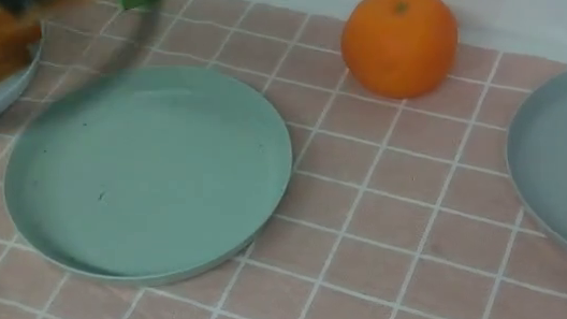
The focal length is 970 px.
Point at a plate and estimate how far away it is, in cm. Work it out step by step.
Position in the image: (153, 158)
Opposite edges: (17, 227), (284, 125)
Apparent size = √((284 − 17)² + (227 − 125)²) = 286 px
Physical size ≈ 18.7 cm
Depth = focal length × physical size / apparent size = 970 × 18.7 / 286 = 63.4 cm
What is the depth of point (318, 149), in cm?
65.0
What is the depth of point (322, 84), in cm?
69.2
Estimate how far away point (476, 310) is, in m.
0.554
